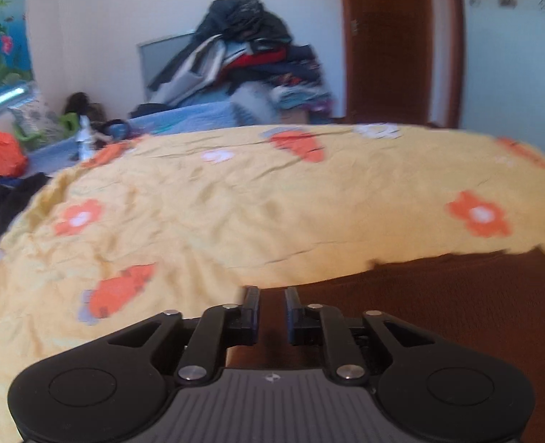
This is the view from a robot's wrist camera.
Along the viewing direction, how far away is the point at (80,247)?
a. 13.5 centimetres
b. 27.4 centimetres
b.
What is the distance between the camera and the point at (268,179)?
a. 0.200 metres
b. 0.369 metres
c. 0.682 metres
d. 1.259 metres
b.
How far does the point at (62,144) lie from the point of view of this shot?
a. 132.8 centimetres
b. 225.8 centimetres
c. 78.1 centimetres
c.
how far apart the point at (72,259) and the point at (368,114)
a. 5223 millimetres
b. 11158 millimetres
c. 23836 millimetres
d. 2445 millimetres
d.
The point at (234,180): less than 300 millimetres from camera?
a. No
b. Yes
a.
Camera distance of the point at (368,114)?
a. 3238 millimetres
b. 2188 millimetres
b.
